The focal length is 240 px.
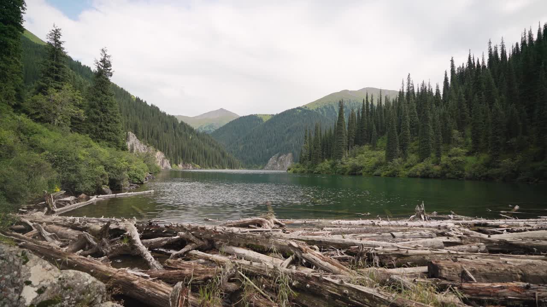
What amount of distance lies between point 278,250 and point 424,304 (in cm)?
352

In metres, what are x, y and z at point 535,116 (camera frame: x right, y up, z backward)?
(64.83, 9.26, -60.06)

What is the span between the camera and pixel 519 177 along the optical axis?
166 feet

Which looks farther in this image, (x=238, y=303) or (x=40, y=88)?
(x=40, y=88)

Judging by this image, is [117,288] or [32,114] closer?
[117,288]

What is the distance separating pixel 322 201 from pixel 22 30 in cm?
4242

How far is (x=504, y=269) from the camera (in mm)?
4867

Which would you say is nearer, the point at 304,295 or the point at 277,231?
the point at 304,295

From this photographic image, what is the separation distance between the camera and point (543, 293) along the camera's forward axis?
405 cm

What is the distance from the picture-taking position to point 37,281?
4.00 meters

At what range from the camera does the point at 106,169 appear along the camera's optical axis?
3019 cm

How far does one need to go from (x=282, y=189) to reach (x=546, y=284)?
3831cm

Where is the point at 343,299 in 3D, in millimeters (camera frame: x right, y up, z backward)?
(1156, -2400, -3988)

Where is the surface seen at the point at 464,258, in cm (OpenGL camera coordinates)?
(440, -242, -558)

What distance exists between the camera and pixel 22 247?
6.54 metres

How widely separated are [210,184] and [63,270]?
4791 centimetres

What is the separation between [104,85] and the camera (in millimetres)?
42844

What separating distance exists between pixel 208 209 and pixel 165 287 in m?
17.9

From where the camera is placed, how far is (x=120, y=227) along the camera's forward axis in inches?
330

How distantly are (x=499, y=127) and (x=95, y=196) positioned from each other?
88.3 m

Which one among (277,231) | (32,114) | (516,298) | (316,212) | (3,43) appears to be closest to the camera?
(516,298)

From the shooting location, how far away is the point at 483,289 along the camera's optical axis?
4.25 metres

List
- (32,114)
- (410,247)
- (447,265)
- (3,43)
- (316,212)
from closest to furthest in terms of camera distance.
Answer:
(447,265), (410,247), (316,212), (3,43), (32,114)
